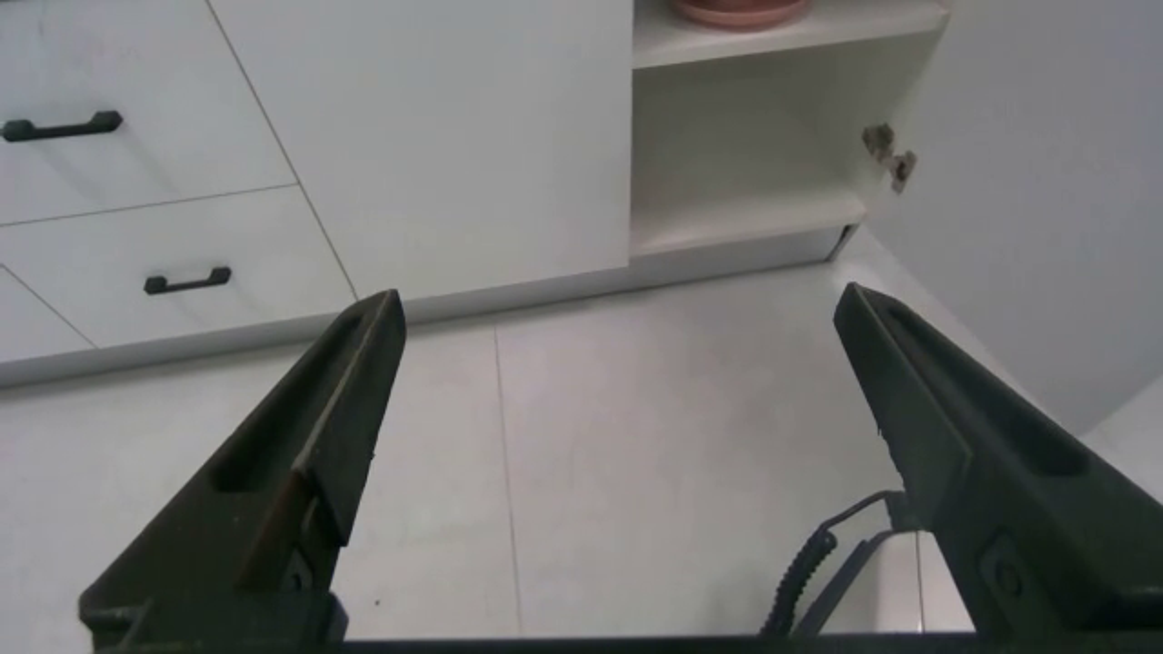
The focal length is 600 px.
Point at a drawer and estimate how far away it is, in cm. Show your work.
Pixel: (86, 260)
Edges: (37, 288), (329, 248)
Size in the image = √((329 - 37)² + (288 - 248)²) = 295 px
Actual size ≈ 35.6 cm
Depth = focal length × actual size / size in the image = 600 × 35.6 / 295 = 72.4 cm
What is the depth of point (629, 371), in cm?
87.1
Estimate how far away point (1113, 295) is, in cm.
57.2
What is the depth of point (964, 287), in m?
0.740
